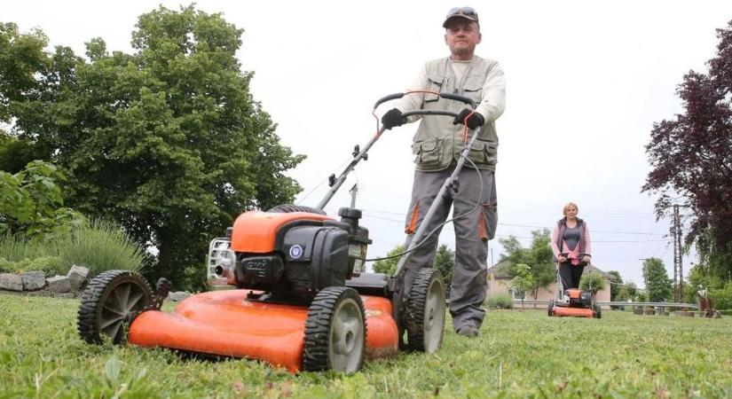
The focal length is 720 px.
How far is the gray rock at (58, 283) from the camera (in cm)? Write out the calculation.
Edge pixels: (46, 283), (70, 283)
Real size ≈ 28.4 cm
Size in pixels = 70 − 46 = 24 px
Distance from the camera = focal length × real size / size in pixels = 720 × 28.4 / 24 = 852.0 cm
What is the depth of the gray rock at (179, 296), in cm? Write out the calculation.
Edge pixels: (168, 296), (189, 296)
Real size ≈ 28.6 cm
Size in pixels = 189 − 168 = 21 px
Distance from the camera = focal length × real size / size in pixels = 720 × 28.6 / 21 = 980.6 cm
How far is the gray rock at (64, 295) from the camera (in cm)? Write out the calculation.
Edge pixels: (51, 295), (77, 295)
Real size ≈ 31.3 cm
Size in pixels = 77 − 51 = 26 px
Distance from the camera = focal length × real size / size in pixels = 720 × 31.3 / 26 = 866.8 cm
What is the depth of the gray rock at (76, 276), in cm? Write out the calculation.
Edge pixels: (76, 264), (76, 290)
Real size ≈ 31.5 cm
Size in pixels = 290 − 264 = 26 px
Distance from the camera = focal length × real size / size in pixels = 720 × 31.5 / 26 = 872.3 cm
